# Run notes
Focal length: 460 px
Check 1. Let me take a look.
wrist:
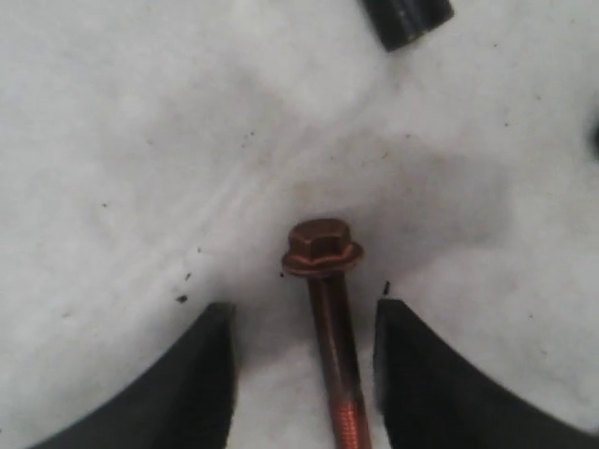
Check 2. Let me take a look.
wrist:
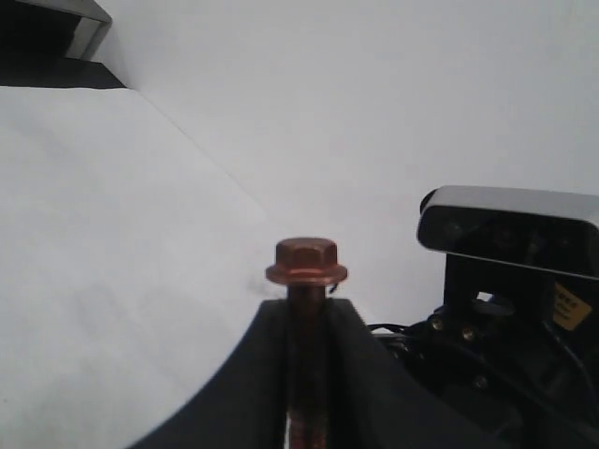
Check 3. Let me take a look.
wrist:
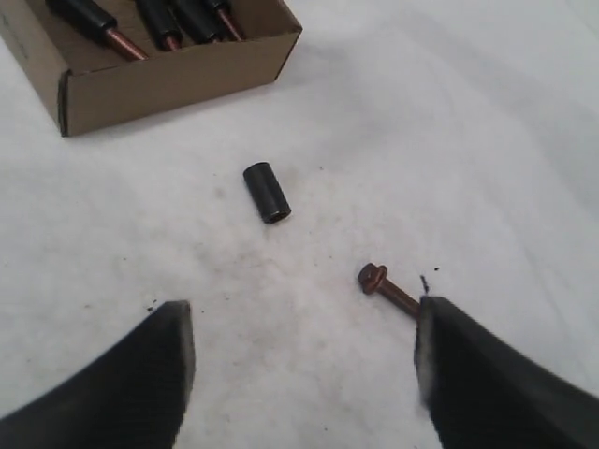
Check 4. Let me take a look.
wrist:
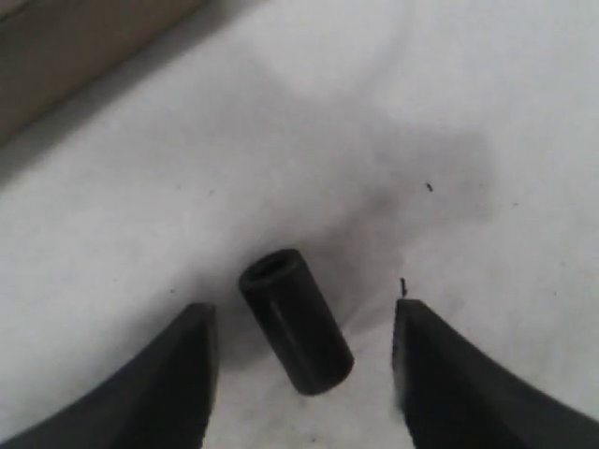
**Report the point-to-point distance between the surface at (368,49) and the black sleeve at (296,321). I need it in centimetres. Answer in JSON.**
{"value_cm": 8.0}

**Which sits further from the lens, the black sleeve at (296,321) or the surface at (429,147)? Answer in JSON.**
{"value": "surface at (429,147)"}

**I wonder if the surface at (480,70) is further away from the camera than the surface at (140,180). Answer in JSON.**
{"value": true}

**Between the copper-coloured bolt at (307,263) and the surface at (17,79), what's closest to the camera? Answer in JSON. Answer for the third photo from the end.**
{"value": "copper-coloured bolt at (307,263)"}

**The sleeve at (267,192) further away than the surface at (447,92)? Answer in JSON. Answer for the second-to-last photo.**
{"value": false}

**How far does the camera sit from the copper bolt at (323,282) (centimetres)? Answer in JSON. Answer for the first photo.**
{"value_cm": 11.7}

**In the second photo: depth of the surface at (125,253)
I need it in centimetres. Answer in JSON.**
{"value_cm": 46.6}

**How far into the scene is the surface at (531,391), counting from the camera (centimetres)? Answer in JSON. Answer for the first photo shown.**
{"value_cm": 14.5}

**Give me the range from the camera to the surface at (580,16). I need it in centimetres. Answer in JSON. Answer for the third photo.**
{"value_cm": 56.1}

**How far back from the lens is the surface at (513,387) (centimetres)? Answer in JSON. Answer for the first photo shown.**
{"value_cm": 14.4}

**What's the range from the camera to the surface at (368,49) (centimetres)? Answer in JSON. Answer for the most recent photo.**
{"value_cm": 13.6}

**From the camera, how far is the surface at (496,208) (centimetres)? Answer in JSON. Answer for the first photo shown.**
{"value_cm": 13.5}

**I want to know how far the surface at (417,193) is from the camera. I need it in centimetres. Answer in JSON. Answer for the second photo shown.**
{"value_cm": 58.7}

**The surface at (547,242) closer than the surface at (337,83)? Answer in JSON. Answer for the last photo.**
{"value": false}

